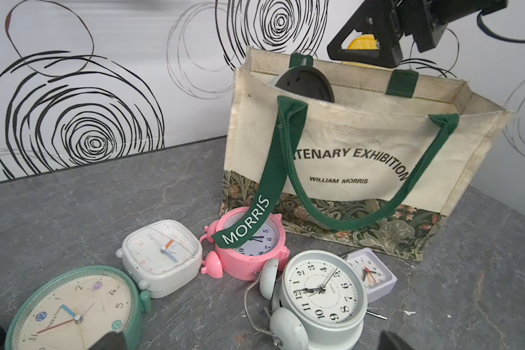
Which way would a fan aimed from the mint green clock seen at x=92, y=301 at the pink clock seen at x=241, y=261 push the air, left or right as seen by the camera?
right
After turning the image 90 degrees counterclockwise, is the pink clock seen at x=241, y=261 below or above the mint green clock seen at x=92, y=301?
above
